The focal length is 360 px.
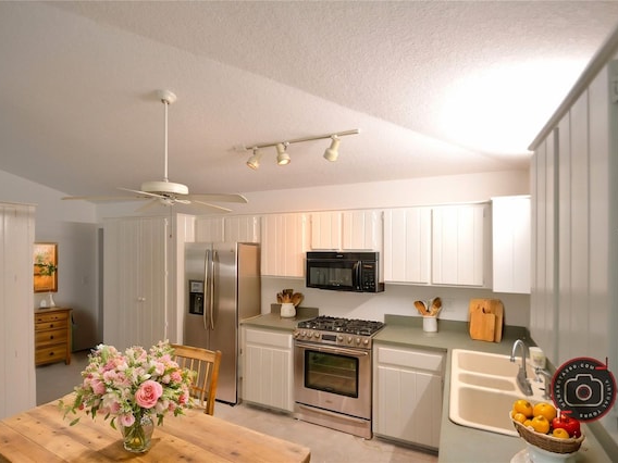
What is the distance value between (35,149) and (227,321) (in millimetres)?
2965

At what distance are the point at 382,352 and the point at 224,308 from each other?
1751 mm

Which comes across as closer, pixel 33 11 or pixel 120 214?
pixel 33 11

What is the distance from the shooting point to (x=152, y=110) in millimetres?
2869

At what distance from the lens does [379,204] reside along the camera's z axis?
12.3ft

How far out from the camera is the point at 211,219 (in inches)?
171

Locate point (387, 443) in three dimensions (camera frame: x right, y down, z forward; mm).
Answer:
(674, 1819, 3053)

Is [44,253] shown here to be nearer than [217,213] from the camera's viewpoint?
No

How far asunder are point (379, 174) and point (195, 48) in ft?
7.02

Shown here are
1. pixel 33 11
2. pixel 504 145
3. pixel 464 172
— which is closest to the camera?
pixel 33 11

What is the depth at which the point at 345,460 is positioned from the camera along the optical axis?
111 inches

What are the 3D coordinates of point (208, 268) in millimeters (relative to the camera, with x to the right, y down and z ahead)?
(-1118, 417, 3959)

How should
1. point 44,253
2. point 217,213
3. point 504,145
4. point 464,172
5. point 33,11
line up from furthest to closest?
point 44,253, point 217,213, point 464,172, point 504,145, point 33,11

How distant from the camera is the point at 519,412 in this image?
4.35 ft

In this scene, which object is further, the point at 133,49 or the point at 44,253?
the point at 44,253

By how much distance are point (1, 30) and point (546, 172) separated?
3113 millimetres

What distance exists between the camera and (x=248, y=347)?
3725 millimetres

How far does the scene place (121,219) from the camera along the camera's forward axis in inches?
182

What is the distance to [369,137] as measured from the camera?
2.84m

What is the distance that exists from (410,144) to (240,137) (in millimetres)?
1423

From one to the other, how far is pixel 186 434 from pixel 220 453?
0.26 metres

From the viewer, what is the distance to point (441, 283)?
3166mm

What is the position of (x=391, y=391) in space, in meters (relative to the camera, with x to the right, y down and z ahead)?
(0.69, 1.35, 3.01)
